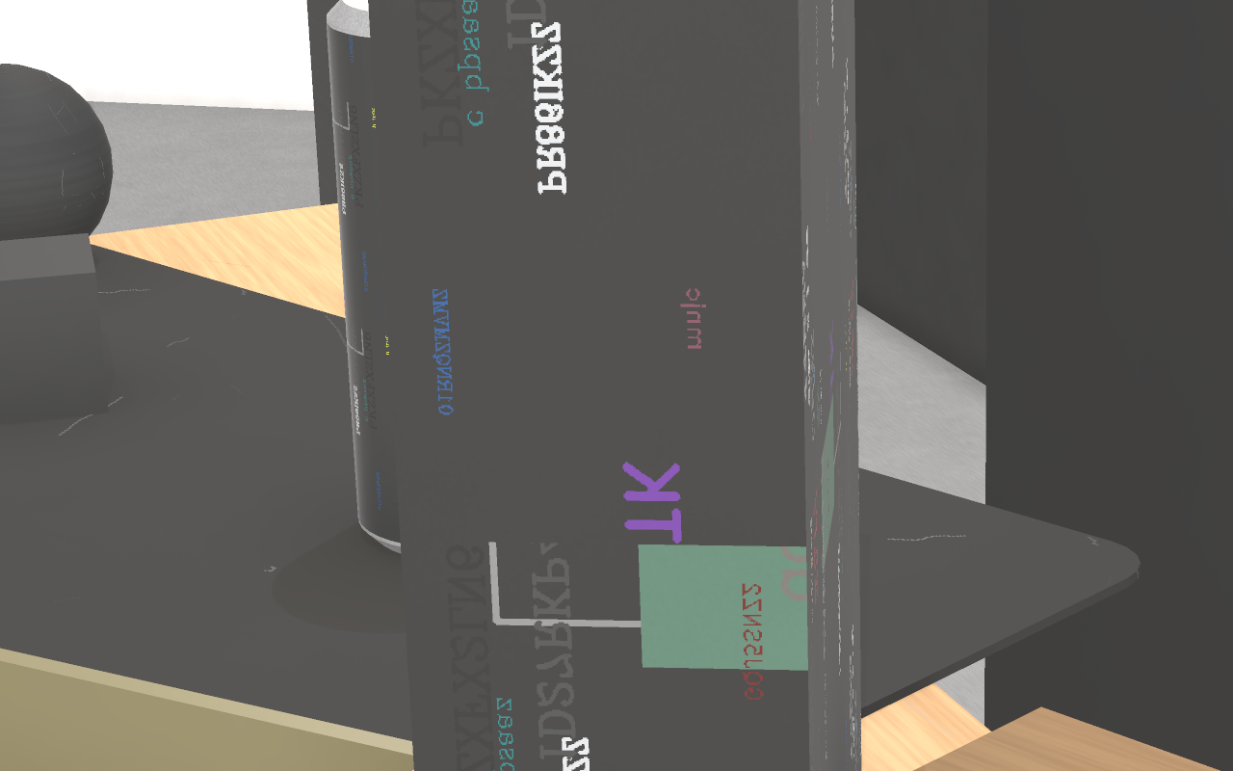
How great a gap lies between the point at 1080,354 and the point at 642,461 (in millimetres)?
708

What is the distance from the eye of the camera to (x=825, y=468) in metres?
0.49

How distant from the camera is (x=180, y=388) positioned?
0.89 m

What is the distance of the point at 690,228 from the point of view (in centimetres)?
43.2

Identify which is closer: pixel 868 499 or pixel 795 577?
pixel 795 577

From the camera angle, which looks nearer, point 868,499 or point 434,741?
point 434,741

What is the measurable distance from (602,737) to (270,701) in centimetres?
23.8

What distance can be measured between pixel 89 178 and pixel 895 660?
386 millimetres

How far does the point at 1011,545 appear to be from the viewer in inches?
29.77

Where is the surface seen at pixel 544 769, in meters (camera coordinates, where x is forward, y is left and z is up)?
(0.462, 0.011, -0.056)

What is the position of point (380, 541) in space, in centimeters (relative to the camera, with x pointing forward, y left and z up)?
(76.2, 5.7, -3.8)

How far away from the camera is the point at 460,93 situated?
43.0 centimetres

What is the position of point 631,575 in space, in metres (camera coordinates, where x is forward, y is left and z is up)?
(0.450, -0.002, -0.027)

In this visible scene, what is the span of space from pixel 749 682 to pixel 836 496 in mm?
74

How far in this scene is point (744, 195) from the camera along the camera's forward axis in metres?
0.43

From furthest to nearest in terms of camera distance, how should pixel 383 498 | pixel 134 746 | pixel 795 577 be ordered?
pixel 383 498 > pixel 134 746 > pixel 795 577

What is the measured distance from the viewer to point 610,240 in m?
0.43

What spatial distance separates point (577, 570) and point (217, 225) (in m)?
0.63

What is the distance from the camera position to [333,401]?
874mm

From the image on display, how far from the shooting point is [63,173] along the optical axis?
97.1 cm

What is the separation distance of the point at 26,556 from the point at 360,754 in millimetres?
245

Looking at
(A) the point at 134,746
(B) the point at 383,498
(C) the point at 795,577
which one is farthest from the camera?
(B) the point at 383,498

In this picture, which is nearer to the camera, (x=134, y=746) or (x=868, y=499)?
(x=134, y=746)
